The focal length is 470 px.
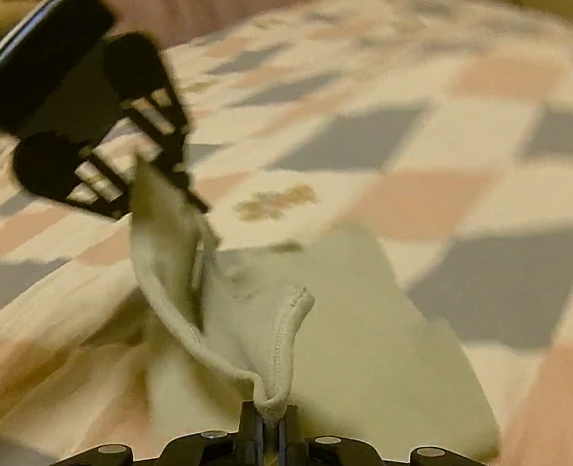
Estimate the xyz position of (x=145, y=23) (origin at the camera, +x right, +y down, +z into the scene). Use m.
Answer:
(-0.529, -0.828, 1.640)

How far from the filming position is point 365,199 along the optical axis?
471 mm

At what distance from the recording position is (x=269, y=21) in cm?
119.4

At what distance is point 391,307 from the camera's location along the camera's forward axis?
0.334 meters

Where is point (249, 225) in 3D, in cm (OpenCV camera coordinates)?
(-3.7, -0.7, 46.9)

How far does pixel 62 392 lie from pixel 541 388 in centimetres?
37.1

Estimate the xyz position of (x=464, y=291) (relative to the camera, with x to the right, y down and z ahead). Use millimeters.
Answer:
(136, 41, 340)

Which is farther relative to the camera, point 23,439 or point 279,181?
point 279,181

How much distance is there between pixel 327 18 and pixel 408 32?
26.2cm

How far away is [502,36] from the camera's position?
0.741 m

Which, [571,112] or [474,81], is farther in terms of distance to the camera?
[474,81]

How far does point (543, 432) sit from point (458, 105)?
0.417 metres

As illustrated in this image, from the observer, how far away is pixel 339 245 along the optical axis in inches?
16.38

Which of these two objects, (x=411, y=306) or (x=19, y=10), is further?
(x=411, y=306)

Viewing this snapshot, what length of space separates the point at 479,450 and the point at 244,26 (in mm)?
1219

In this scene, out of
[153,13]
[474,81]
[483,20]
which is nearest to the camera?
[474,81]

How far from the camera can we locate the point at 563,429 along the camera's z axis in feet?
0.759

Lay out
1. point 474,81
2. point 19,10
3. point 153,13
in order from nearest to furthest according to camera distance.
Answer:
point 19,10
point 474,81
point 153,13

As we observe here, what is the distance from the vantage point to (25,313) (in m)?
0.452

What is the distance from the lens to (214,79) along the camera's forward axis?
0.942m

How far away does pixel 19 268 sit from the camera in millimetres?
524

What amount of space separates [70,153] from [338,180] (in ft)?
1.003

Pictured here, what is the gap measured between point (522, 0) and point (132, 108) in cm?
215.0
